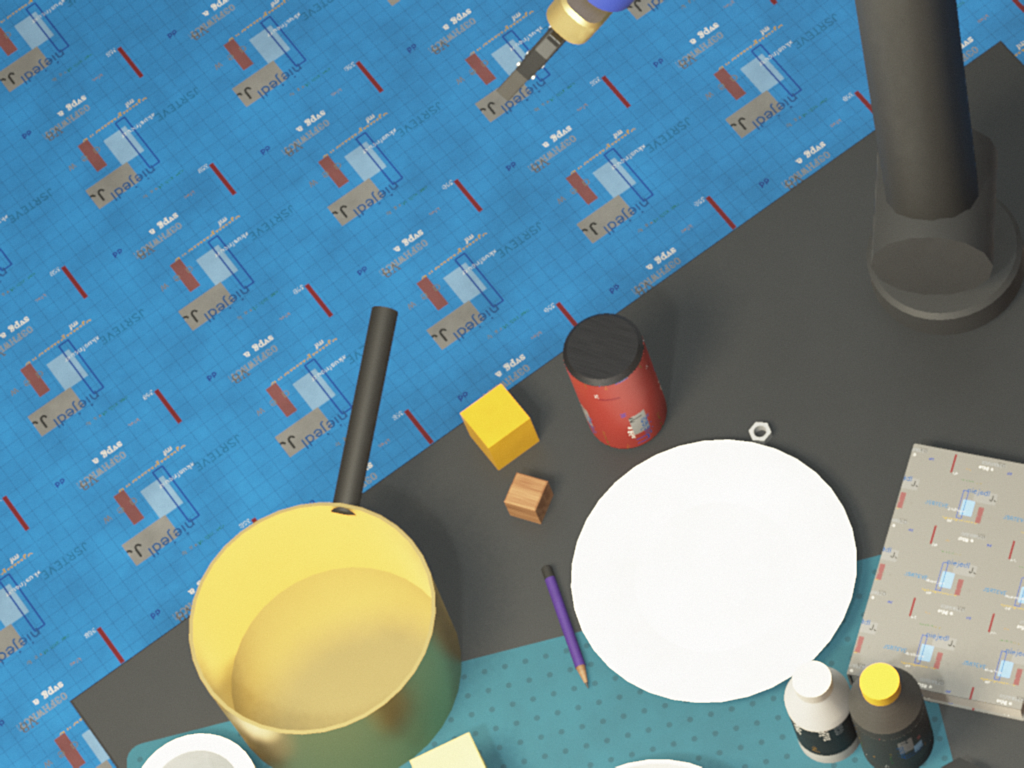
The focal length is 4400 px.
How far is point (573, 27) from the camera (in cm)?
329.0
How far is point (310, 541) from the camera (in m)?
3.57
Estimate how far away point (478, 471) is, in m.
3.63
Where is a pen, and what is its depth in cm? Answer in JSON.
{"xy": [565, 622], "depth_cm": 354.3}
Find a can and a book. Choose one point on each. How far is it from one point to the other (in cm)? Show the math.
Can: pixel (615, 380), depth ≈ 351.0 cm
Book: pixel (952, 584), depth ≈ 347.7 cm
Offset in the image plane ≈ 31.1 cm
Depth offset = 351.0 - 347.7 = 3.3 cm
Straight-line distance = √(offset in the image plane² + depth offset²) = √(31.1² + 3.3²) = 31.3 cm
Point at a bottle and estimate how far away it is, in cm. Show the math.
Location: (821, 712)
Edge pixels: (790, 718), (848, 707)
Apparent span = √((848 - 790)² + (718 - 707)²) = 59 px
True span ≈ 4.5 cm
Depth = focal length × true span / apparent span = 4400 × 4.5 / 59 = 335.6 cm
